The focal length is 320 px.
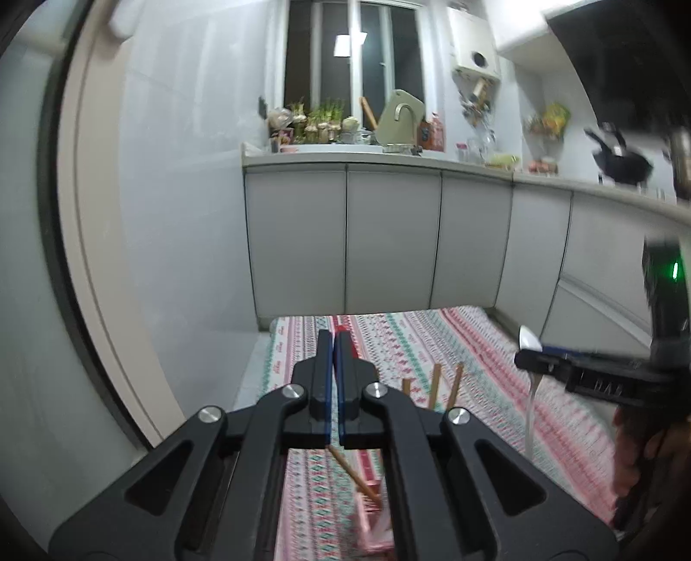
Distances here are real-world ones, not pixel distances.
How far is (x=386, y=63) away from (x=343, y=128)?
23.93 inches

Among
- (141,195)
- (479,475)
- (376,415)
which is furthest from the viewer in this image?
(141,195)

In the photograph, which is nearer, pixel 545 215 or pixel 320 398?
pixel 320 398

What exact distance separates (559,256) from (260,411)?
112.6cm

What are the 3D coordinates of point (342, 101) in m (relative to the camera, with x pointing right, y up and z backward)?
(0.081, 1.054, -1.415)

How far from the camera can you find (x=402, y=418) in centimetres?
6.1

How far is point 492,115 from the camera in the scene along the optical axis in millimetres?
1346

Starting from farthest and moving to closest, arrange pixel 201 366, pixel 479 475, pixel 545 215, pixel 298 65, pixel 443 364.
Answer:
1. pixel 298 65
2. pixel 545 215
3. pixel 201 366
4. pixel 443 364
5. pixel 479 475

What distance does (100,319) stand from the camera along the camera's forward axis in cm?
16.6

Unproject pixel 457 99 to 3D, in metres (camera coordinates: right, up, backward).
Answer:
(0.821, 1.124, -1.339)

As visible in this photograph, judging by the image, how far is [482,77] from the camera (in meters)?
1.201

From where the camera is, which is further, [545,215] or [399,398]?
[545,215]

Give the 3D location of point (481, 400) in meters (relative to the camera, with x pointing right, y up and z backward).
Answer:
(0.271, -0.226, -0.392)

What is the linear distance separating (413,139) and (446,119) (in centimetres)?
39.4

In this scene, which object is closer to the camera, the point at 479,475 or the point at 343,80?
the point at 479,475

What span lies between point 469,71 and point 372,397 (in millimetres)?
1922

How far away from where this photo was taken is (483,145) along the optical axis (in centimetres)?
135.6

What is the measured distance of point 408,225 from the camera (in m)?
1.038

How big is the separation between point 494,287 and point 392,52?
1607mm

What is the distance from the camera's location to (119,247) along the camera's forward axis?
0.642ft

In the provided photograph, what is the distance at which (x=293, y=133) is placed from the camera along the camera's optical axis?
1.386 m

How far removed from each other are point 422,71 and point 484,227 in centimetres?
121.6

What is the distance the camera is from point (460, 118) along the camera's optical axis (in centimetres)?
138.2
